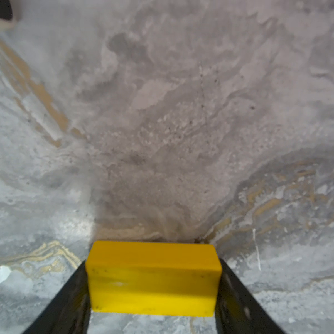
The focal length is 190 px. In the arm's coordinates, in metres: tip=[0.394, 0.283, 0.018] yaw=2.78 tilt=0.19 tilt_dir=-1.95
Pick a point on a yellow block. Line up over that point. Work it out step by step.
Yellow block: pixel (153, 278)
Going straight down, the gripper lands at: (155, 271)
Error right in the picture: about -0.001 m
Error up in the picture: about 0.010 m, ignoring height (the point only appears below the landing spot because of the viewpoint)
Picture right, in the arm's axes = (cos(yaw), sin(yaw)) = (cos(2.78), sin(2.78)) = (-0.935, 0.354)
Picture up, in the arm's axes = (-sin(yaw), cos(yaw)) = (-0.354, -0.935)
Move = error right * picture right + error up * picture up = -0.001 * (-0.935, 0.354) + 0.010 * (-0.354, -0.935) = (-0.003, -0.010) m
Goal = tip + move = (0.394, 0.283) + (-0.003, -0.010) = (0.391, 0.273) m
Distance to move = sqrt((-0.003)^2 + (-0.010)^2) = 0.010 m
Lined up already (within 0.02 m)? 0.010 < 0.02, so yes
